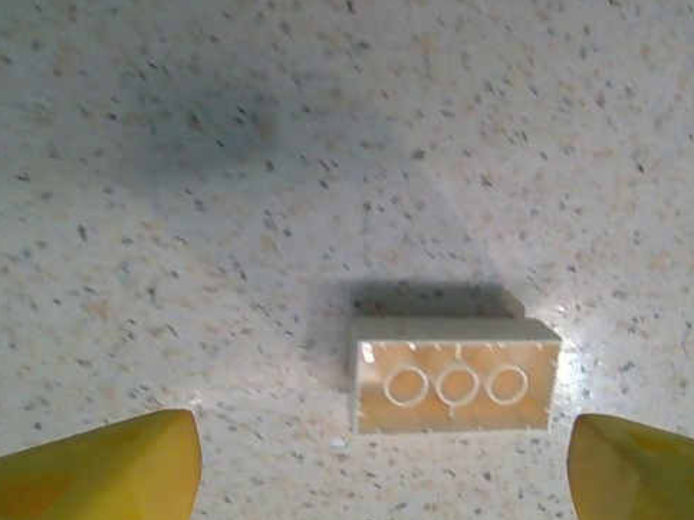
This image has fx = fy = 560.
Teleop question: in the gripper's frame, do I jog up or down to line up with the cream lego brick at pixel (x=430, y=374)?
Down
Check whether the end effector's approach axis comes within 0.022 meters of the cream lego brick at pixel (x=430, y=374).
Nope
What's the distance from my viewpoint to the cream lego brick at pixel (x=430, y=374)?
About 0.166 meters
